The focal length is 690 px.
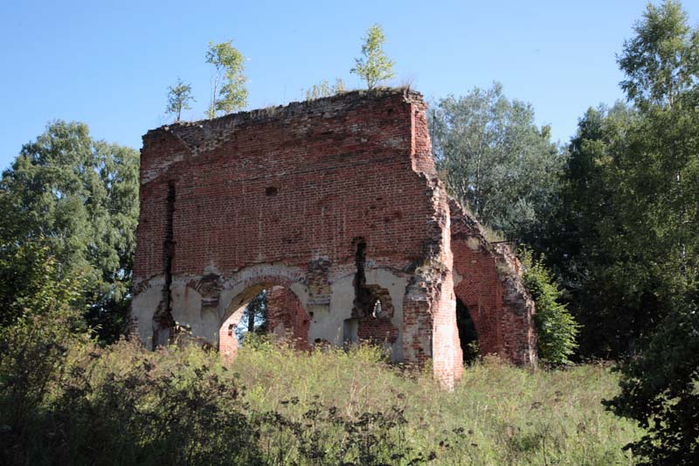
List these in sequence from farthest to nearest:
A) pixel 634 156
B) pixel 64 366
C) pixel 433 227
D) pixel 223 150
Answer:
pixel 634 156 > pixel 223 150 > pixel 433 227 > pixel 64 366

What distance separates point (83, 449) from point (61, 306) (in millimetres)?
3974

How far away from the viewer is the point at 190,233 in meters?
14.6

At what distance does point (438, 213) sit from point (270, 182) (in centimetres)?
361

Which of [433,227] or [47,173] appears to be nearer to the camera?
[433,227]

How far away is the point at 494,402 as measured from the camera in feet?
32.3

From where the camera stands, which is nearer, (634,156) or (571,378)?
(571,378)

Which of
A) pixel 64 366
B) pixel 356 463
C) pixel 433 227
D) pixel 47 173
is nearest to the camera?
pixel 356 463

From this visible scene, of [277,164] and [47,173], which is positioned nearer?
[277,164]

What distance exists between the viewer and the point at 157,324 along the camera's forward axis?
14.5 metres

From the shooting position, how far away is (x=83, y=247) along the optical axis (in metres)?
26.9

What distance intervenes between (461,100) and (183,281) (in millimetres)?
23419

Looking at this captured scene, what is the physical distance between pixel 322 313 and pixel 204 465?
727 centimetres

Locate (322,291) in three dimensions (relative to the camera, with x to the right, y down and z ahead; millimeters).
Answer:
(-500, 1099, 13000)

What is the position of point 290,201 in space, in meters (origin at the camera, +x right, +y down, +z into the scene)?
(-1.17, -0.63, 13.76)

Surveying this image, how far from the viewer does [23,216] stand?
12.3 metres

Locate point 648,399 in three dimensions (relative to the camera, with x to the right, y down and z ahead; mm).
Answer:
(2296, 1274, 5312)

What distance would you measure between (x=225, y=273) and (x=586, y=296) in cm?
1478

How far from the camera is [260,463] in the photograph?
572 cm

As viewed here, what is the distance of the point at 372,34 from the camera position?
2203cm

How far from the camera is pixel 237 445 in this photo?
5.93 meters

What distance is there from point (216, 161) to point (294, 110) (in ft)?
6.80

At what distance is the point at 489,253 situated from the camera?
17391 millimetres
